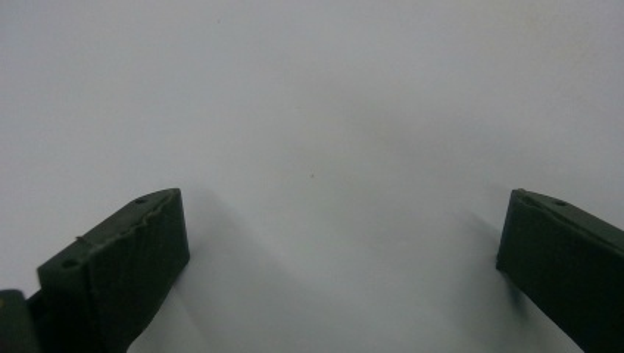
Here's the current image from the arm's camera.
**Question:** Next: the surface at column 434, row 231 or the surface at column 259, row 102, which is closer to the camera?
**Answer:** the surface at column 434, row 231

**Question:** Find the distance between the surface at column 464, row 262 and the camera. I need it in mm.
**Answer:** 116 millimetres

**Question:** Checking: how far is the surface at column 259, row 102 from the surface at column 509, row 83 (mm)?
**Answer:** 114 millimetres

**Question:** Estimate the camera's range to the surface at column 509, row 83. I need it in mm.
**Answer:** 144 millimetres

